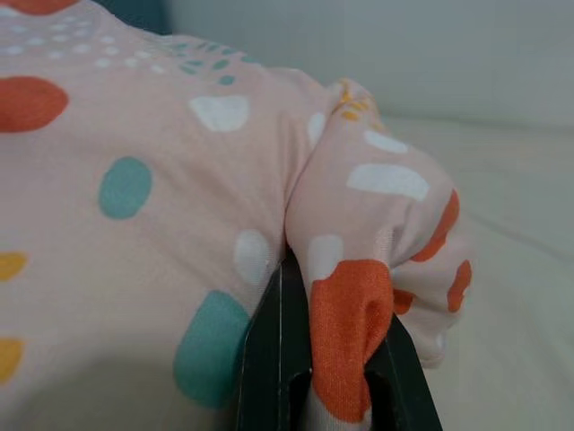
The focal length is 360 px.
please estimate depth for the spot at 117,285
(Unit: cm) Approx. 7.4 cm
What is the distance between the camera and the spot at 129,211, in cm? Approx. 8.2 cm
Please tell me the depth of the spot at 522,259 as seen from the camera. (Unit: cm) Approx. 51.5 cm
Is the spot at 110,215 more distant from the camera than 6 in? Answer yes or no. No
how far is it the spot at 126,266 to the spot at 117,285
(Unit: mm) Approx. 4 mm
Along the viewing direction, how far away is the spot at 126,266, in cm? Approx. 7.7 cm
